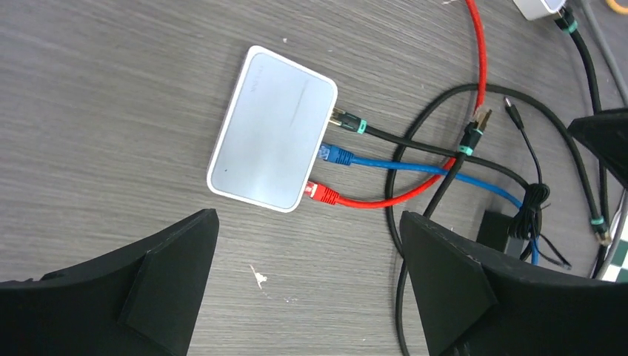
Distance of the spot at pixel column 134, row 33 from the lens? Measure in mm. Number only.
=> 206
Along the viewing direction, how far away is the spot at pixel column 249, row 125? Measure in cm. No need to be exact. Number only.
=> 22
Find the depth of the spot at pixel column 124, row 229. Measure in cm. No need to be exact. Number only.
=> 22
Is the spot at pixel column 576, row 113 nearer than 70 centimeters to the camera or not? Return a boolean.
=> True
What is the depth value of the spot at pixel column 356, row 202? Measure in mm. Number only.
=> 269
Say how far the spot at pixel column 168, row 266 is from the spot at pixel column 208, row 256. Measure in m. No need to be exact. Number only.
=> 0.04
